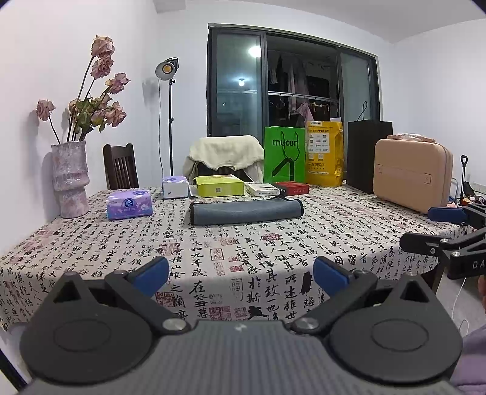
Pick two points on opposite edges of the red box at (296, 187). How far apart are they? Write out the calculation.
Physical span ~ 11.9 cm
Endpoints: (279, 189), (309, 187)
Apparent span = sqrt((309 - 279)**2 + (189 - 187)**2) = 30 px
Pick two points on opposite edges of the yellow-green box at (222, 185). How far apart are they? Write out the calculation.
Physical span ~ 17.0 cm
Endpoints: (197, 187), (243, 184)
Apparent span = sqrt((243 - 197)**2 + (187 - 184)**2) = 46 px
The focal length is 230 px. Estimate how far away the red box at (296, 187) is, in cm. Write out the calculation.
Depth = focal length * physical span / apparent span = 230 * 11.9 / 30 = 91.2 cm
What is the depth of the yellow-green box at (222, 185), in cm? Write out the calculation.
Depth = focal length * physical span / apparent span = 230 * 17.0 / 46 = 85.0 cm
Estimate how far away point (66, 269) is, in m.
0.30
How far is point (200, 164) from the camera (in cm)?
169.8
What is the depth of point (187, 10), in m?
1.82
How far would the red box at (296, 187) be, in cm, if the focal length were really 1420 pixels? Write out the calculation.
Depth = focal length * physical span / apparent span = 1420 * 11.9 / 30 = 563.3 cm
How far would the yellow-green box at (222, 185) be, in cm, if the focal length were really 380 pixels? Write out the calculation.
Depth = focal length * physical span / apparent span = 380 * 17.0 / 46 = 140.4 cm
